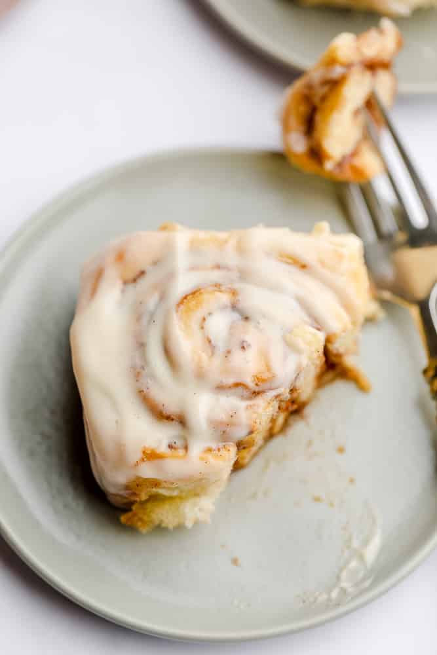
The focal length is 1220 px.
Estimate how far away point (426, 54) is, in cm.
42.6
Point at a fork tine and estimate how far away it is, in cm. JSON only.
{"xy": [358, 212], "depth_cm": 39.8}
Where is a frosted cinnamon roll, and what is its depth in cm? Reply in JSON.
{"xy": [204, 354], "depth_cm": 33.5}
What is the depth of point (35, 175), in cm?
39.9
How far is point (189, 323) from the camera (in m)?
0.34
